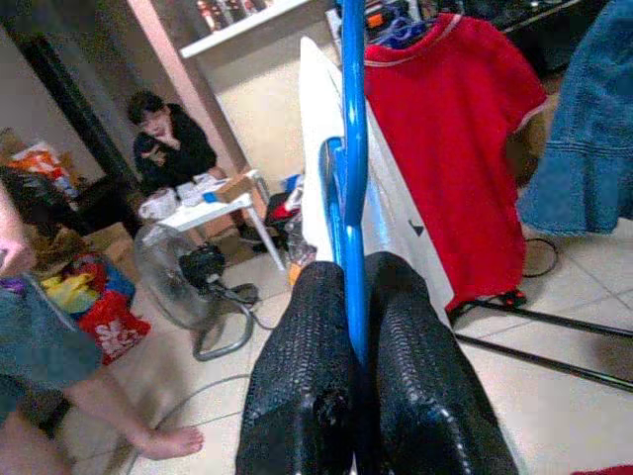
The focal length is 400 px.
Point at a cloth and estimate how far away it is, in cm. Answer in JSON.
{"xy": [449, 96], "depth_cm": 83.2}
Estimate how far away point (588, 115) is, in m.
0.548
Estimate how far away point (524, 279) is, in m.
1.106
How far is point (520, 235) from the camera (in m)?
0.942
